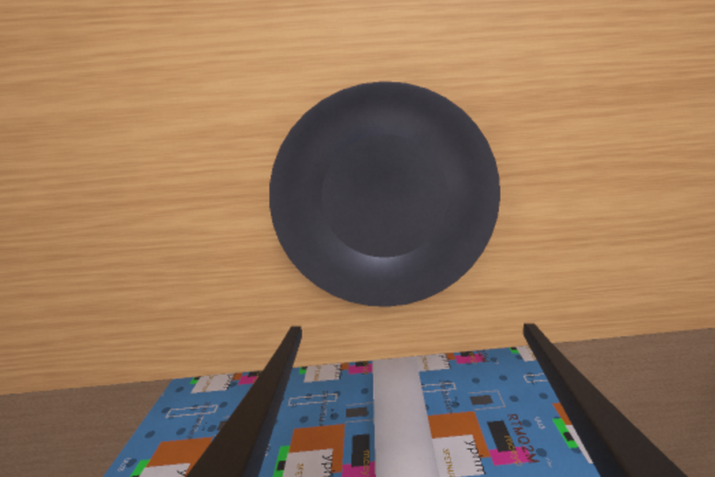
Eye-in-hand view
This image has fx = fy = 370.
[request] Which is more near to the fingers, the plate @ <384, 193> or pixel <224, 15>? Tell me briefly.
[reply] Looks like the plate.
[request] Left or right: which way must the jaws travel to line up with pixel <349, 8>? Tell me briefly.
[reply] Left!
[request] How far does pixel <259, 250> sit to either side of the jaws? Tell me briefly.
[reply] It comes to 12.2 cm to the left.
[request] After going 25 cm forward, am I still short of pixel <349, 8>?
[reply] nope
